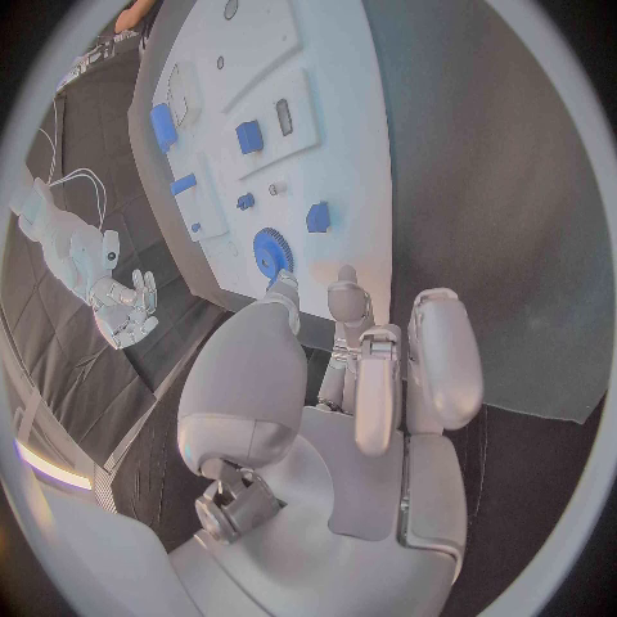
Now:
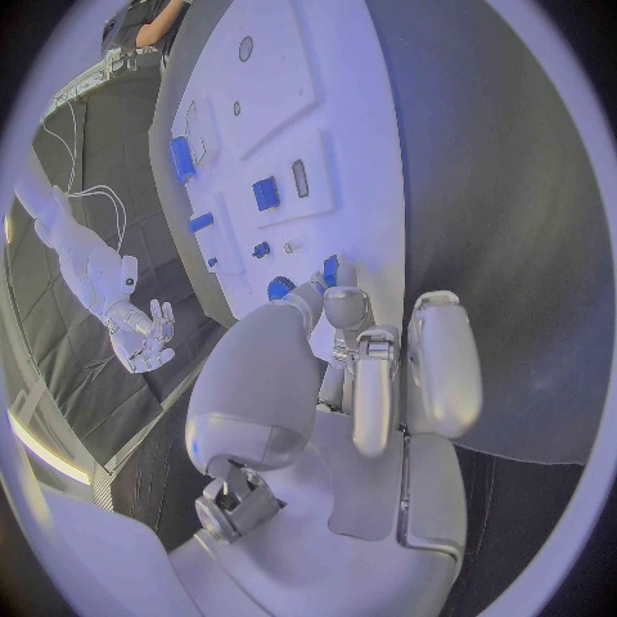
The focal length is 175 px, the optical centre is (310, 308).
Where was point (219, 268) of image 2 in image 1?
[202, 233]
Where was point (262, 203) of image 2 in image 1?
[246, 146]
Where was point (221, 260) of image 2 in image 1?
[205, 224]
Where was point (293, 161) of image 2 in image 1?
[277, 101]
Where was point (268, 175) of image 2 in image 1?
[251, 118]
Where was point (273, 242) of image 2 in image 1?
[257, 190]
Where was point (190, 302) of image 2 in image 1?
[177, 286]
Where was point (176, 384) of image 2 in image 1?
[168, 372]
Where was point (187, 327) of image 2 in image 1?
[174, 311]
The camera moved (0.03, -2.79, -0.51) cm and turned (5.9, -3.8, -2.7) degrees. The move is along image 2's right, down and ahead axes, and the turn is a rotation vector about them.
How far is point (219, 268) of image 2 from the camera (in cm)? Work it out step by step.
Same point in image 1: (202, 233)
Lens distortion: too large to triangulate
Depth by eye ≈ 29.7 cm
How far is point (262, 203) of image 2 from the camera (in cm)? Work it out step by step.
Same point in image 1: (246, 146)
Lens distortion: too large to triangulate
Depth by eye ≈ 14.1 cm
